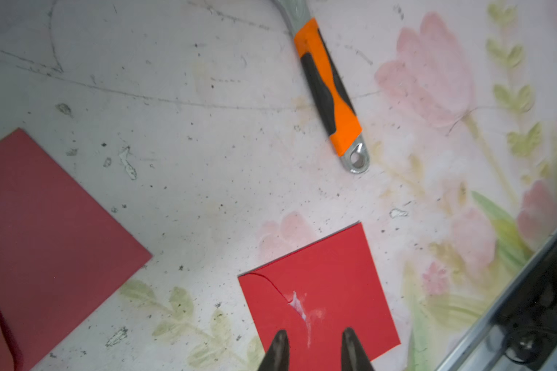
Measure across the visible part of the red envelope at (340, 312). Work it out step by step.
Physical size ≈ 10.9 cm
Opposite edges: (261, 342), (384, 296)
Apparent size = √((384 - 261)² + (342 - 296)²) = 131 px
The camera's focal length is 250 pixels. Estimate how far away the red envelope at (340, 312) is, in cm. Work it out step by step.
Depth = focal length · physical size / apparent size = 250 · 10.9 / 131 = 20.8 cm
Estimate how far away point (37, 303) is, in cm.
15.6
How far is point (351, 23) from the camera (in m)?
0.217
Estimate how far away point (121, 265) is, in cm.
16.8
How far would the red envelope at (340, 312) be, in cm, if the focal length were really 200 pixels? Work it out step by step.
Depth = focal length · physical size / apparent size = 200 · 10.9 / 131 = 16.6 cm
